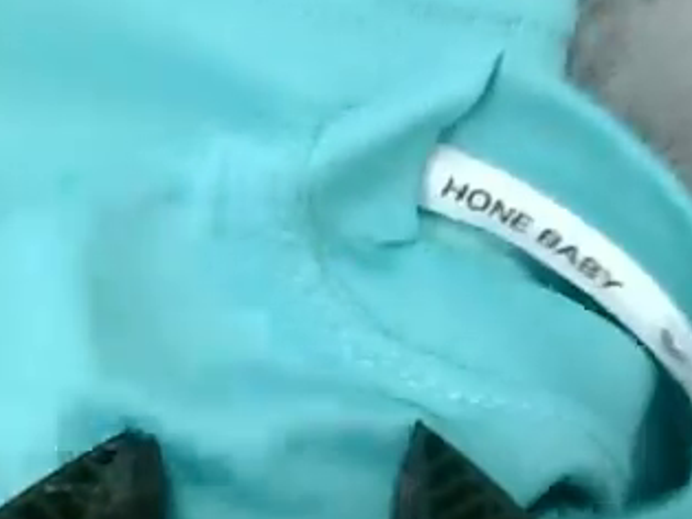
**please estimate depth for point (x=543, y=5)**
14.9 cm

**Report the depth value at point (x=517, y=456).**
13.1 cm

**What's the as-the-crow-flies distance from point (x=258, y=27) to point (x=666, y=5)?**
6.3 cm

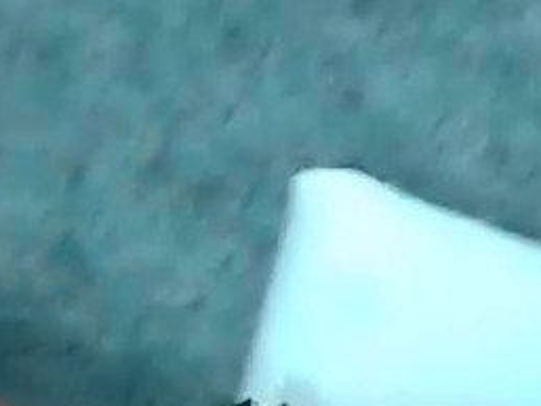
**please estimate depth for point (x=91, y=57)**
14.3 cm

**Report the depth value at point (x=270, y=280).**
14.7 cm

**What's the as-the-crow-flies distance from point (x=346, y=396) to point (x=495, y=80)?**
5.4 cm

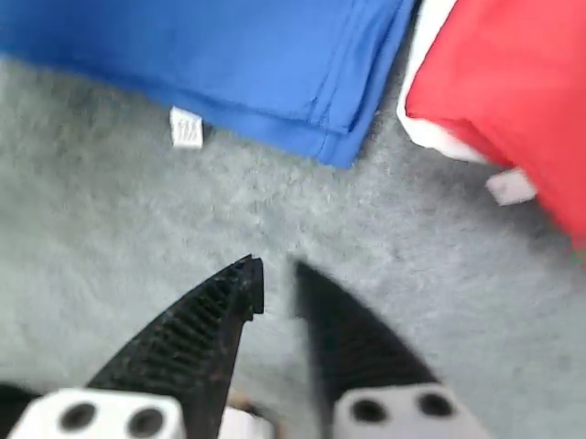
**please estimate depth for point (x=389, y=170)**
20.8 cm

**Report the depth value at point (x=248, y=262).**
13.5 cm

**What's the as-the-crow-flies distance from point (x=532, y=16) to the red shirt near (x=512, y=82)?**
2.7 cm

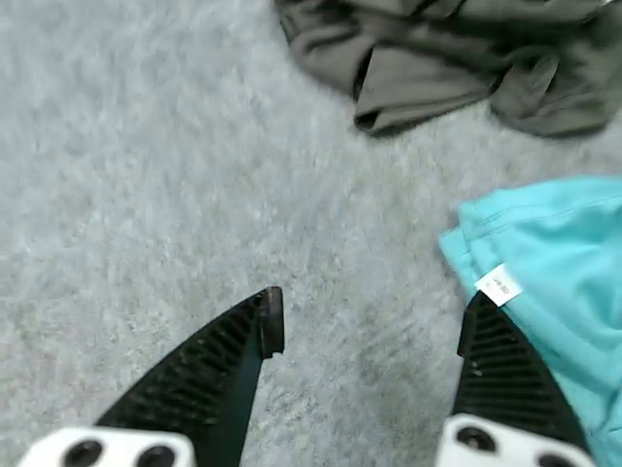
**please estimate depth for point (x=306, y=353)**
20.3 cm

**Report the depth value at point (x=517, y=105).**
21.0 cm

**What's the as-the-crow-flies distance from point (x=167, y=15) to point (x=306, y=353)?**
18.4 cm

